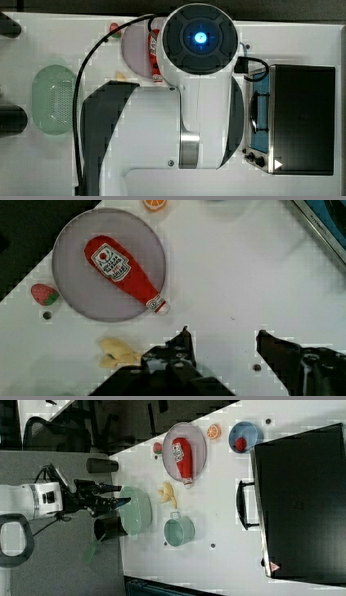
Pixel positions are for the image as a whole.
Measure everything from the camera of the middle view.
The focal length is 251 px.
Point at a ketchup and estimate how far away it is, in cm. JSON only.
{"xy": [122, 271], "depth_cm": 52.0}
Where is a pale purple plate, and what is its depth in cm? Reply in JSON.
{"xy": [76, 298], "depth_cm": 54.1}
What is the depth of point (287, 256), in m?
0.574
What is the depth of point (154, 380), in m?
0.108
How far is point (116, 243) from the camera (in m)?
0.538
